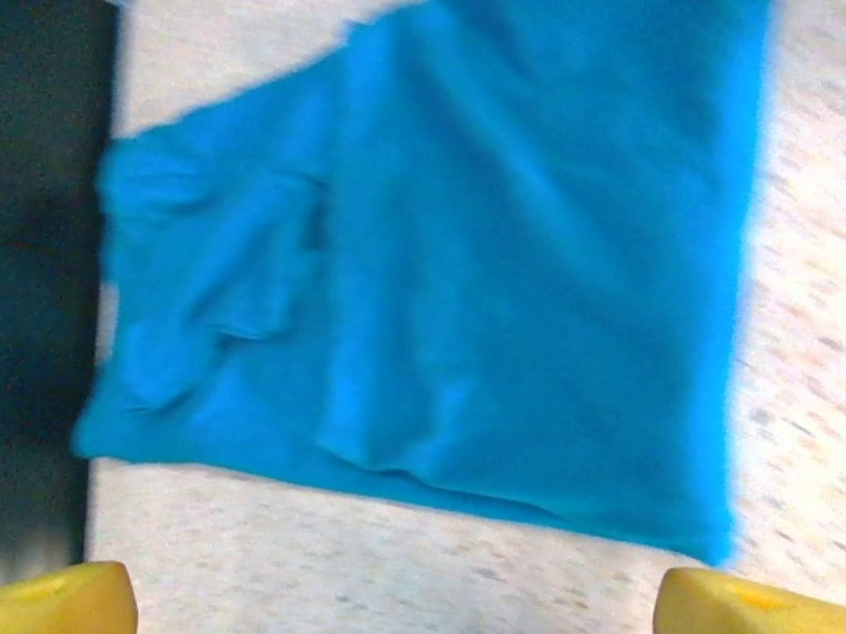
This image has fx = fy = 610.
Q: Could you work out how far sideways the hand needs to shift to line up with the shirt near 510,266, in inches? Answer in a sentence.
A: The lateral move that lines the hand up with the shirt near 510,266 is 1.8in right.
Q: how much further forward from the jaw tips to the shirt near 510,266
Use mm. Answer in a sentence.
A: Looking down the gripper's axis, the fingertips are behind the shirt near 510,266 by 167mm.
